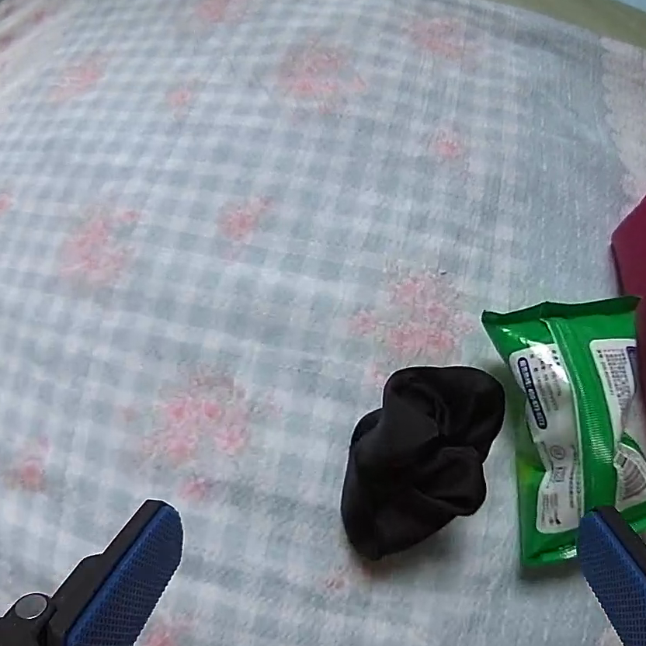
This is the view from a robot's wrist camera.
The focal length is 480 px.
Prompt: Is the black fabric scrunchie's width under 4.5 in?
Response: yes

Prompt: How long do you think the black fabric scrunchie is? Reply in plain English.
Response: It's 3 in long.

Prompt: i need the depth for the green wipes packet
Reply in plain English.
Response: Roughly 7 in.

